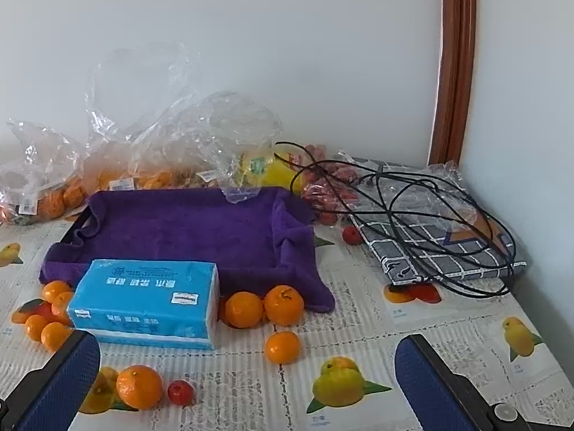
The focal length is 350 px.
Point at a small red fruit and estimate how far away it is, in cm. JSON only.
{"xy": [179, 392], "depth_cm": 29.6}
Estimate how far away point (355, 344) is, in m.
0.352
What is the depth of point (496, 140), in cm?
51.3
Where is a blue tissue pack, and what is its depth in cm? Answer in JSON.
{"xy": [148, 302], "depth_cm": 33.5}
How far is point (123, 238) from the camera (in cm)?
52.0
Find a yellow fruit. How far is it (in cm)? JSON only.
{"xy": [277, 173], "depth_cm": 59.4}
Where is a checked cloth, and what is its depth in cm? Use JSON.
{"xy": [439, 229], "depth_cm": 49.6}
